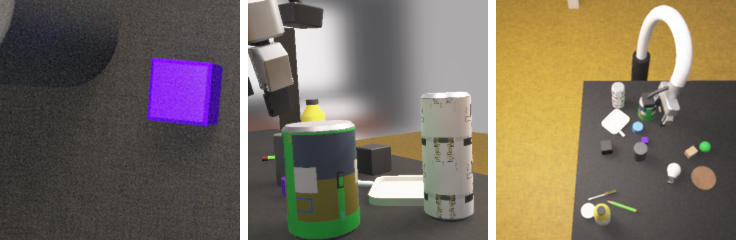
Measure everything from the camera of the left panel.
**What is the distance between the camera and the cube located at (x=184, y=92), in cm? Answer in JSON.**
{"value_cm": 20.1}

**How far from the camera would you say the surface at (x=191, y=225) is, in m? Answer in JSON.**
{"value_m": 0.227}

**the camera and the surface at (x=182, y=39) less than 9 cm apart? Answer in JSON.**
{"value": false}

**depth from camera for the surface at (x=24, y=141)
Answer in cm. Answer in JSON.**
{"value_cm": 25.6}

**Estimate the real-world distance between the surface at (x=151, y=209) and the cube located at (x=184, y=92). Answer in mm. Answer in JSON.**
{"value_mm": 61}

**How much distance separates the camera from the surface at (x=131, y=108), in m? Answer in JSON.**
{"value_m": 0.236}

